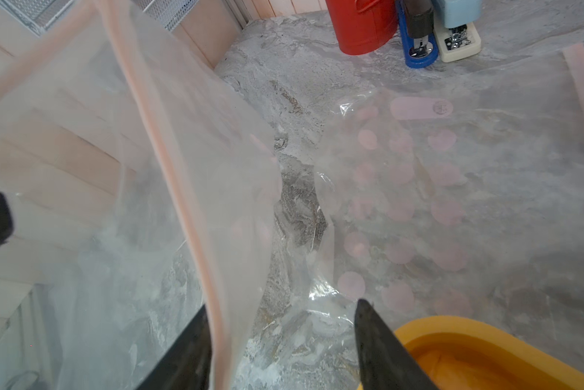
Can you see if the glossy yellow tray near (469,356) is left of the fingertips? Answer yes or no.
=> No
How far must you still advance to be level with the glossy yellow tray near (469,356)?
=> 0.023 metres from the fingertips.
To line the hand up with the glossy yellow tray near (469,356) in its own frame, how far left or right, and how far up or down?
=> The gripper should go 0.106 metres to the right and 0.064 metres down.
